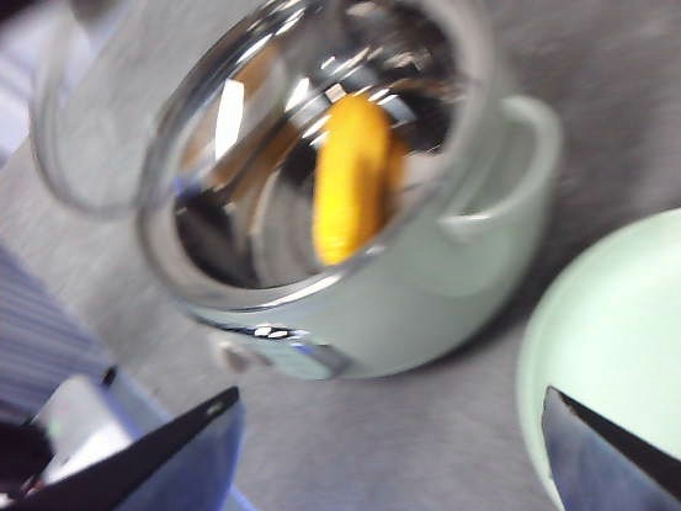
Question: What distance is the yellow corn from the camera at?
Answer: About 351 mm

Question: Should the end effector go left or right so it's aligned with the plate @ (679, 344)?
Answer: Right

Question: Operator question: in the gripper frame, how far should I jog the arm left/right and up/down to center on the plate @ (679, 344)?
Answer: 154 mm to the right and 61 mm down

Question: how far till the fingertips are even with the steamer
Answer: About 140 mm

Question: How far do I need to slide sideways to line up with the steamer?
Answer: 2 mm to the right

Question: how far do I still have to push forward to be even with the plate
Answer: About 155 mm

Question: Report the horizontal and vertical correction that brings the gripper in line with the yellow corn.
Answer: 29 mm to the left and 14 mm up

